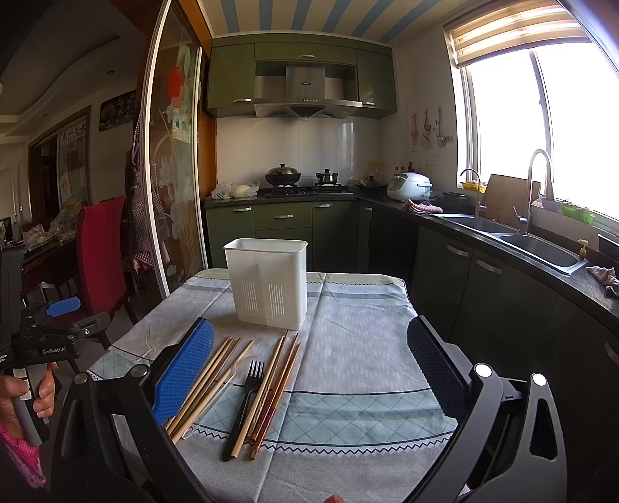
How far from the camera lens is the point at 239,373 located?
0.33 m

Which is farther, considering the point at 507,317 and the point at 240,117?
the point at 240,117

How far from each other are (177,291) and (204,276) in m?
0.11

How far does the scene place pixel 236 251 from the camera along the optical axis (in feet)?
1.31

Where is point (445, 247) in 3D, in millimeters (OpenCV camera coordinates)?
(609, -34, 932)

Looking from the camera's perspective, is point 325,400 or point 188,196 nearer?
point 325,400

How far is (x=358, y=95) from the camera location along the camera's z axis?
1.81 meters

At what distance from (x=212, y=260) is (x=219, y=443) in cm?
190.9

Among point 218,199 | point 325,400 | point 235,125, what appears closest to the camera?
point 325,400

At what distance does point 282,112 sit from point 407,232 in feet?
5.46

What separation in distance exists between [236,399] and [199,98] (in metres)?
1.99

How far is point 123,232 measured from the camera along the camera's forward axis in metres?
1.25

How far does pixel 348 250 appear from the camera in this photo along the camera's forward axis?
83.54 inches

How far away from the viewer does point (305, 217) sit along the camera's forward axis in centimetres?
195.5

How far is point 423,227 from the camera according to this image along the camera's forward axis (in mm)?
1093

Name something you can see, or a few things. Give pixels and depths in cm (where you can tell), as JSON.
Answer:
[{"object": "sink counter", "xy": [542, 244]}, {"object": "red-covered chair", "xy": [102, 248], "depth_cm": 86.4}, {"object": "black plastic fork", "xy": [245, 401], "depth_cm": 27.3}, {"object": "cloth-covered table", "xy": [360, 337], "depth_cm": 41.2}, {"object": "white slotted utensil holder", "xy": [268, 282], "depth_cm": 40.9}]

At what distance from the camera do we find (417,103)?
1.65 meters

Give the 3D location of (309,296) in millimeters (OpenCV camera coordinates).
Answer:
(4, 96, 559)
